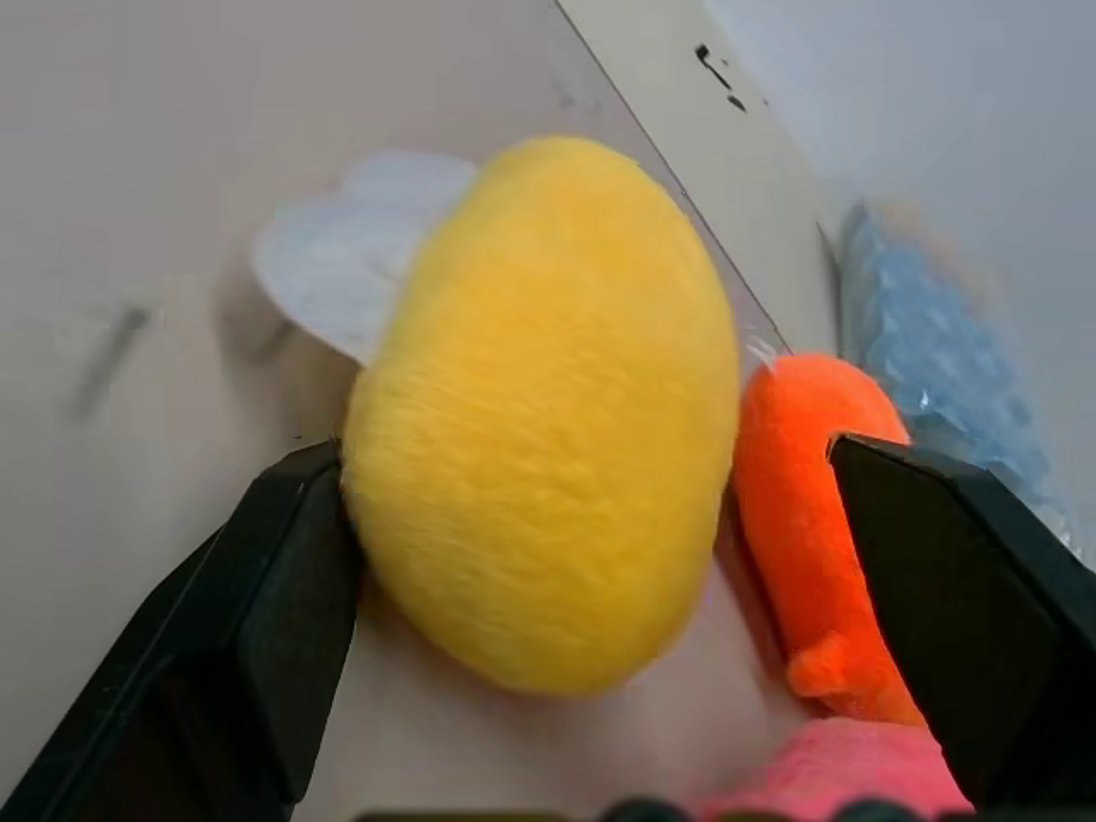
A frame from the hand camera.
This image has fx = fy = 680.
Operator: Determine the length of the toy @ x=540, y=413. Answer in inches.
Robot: about 3.3 inches
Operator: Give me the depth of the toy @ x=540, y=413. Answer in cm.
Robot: about 8.2 centimetres
